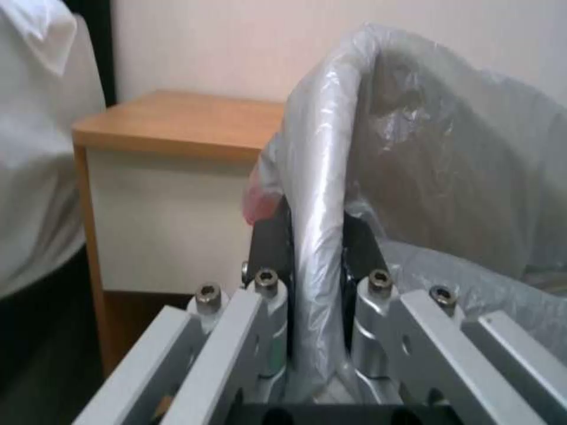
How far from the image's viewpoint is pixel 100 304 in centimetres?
37.1

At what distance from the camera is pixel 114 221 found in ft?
1.108

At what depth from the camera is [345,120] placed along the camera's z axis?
0.353 ft

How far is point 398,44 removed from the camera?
12.2 centimetres

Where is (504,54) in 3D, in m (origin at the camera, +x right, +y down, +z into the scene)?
(0.495, -0.266, 0.636)

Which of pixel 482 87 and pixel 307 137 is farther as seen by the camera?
pixel 482 87

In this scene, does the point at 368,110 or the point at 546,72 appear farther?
the point at 546,72

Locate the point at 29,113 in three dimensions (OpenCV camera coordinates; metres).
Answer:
(-0.296, -0.087, 0.331)

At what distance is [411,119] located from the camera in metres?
0.140

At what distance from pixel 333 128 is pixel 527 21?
78.0cm

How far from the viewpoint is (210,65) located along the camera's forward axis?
0.600 meters

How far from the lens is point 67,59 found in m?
0.401

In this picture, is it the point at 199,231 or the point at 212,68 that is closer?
the point at 199,231

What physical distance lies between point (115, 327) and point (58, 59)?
27.6cm

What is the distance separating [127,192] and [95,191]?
35 millimetres

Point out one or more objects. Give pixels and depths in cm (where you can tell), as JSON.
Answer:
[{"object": "bag", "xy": [260, 203]}, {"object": "wooden tabletop", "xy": [177, 127], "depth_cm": 34.7}]

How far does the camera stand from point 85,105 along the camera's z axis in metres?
0.444

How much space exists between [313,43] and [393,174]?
0.511 metres
